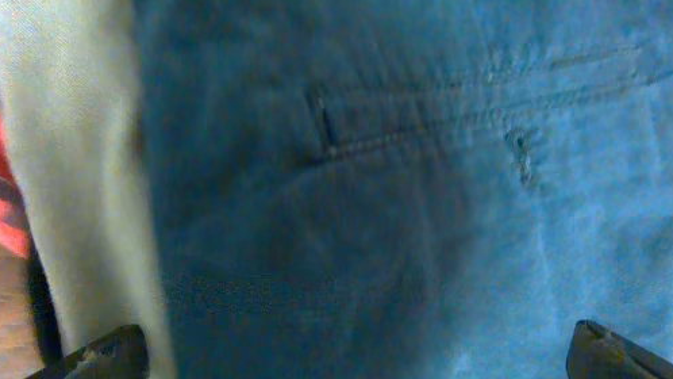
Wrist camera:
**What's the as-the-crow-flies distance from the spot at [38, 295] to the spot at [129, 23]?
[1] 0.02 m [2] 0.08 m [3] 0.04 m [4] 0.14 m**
2

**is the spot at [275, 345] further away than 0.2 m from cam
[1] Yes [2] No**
2

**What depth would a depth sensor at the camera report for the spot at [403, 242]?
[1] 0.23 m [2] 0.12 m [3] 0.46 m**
2

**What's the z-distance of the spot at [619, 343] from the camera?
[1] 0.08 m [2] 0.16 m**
1

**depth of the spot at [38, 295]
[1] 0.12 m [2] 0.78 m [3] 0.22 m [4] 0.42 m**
1

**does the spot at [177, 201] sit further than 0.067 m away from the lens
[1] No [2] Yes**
2

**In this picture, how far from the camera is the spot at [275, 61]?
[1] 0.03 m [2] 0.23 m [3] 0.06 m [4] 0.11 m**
4

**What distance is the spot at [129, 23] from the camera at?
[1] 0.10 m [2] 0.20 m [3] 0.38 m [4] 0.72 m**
1

